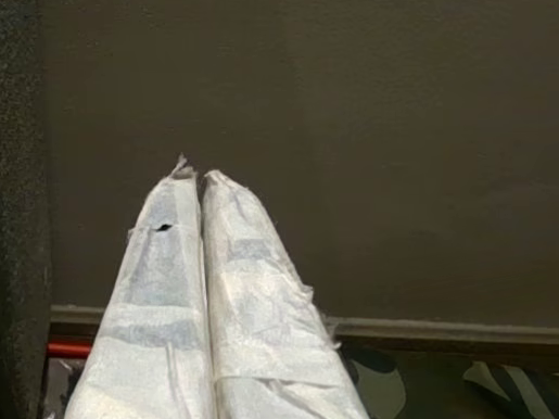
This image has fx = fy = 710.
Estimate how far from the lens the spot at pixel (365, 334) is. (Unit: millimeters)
1018 mm

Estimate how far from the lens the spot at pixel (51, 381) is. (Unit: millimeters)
910 mm

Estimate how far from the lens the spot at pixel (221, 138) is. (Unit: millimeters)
801 mm

